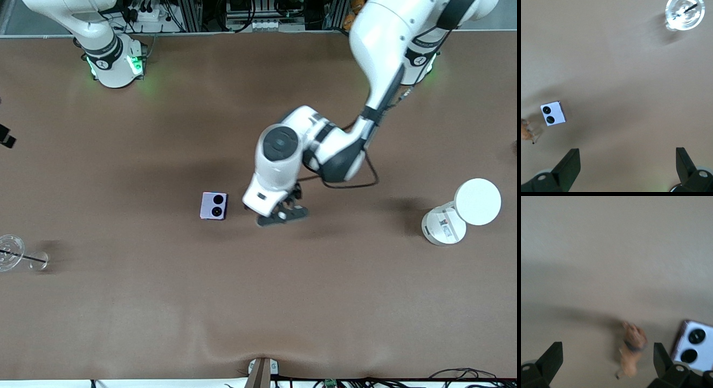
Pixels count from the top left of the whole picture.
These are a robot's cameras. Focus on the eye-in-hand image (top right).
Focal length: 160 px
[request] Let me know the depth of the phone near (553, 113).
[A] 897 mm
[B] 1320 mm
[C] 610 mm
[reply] C
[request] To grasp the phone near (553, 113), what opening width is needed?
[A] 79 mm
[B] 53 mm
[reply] A
